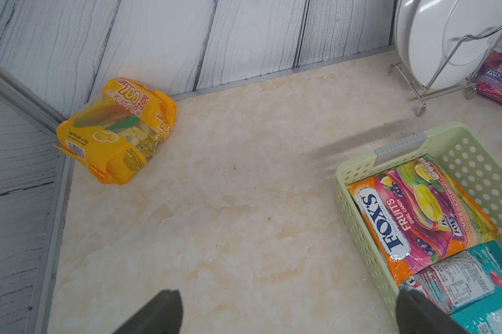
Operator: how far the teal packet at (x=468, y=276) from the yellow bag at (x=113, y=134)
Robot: 544 mm
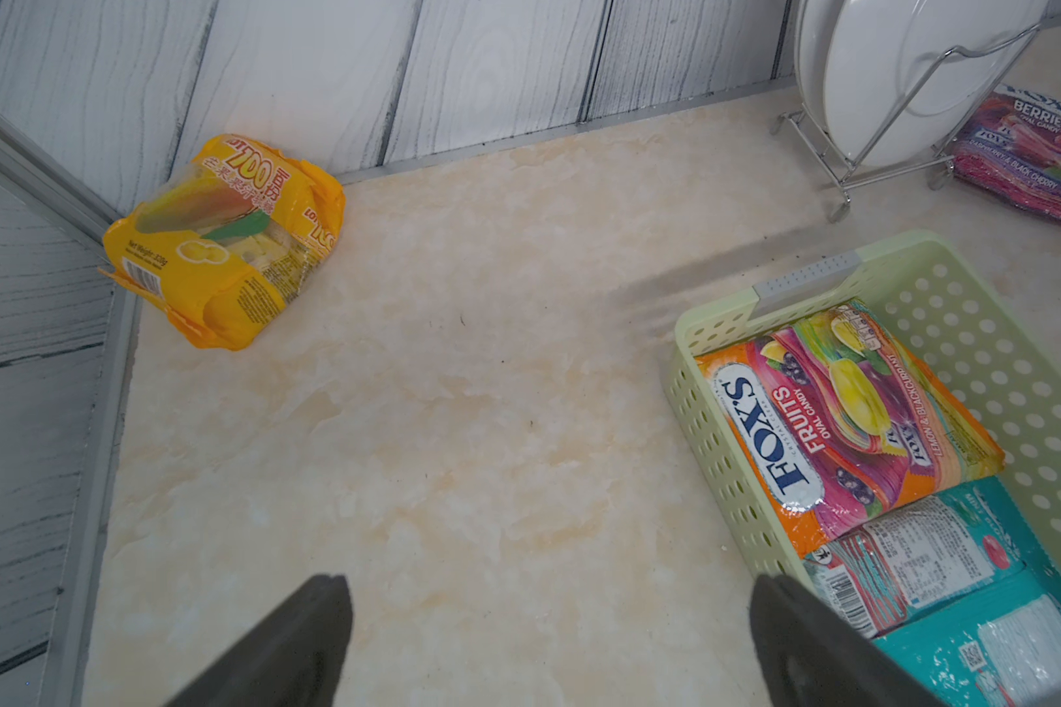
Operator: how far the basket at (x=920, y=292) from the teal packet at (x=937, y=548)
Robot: 164 mm
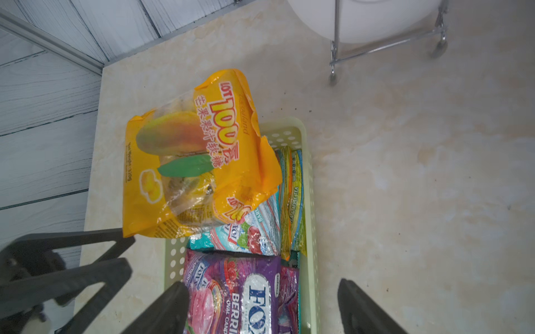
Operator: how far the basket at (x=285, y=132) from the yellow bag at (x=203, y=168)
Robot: 104 mm
